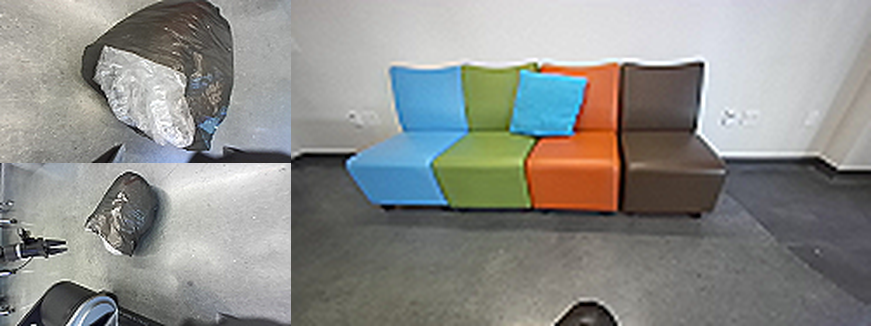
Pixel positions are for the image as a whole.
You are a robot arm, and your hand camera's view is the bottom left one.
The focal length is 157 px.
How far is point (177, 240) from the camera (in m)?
0.657
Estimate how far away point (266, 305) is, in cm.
47.8
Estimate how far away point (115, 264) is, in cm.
87.8
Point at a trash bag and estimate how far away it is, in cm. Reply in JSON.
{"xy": [130, 215], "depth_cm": 61.0}
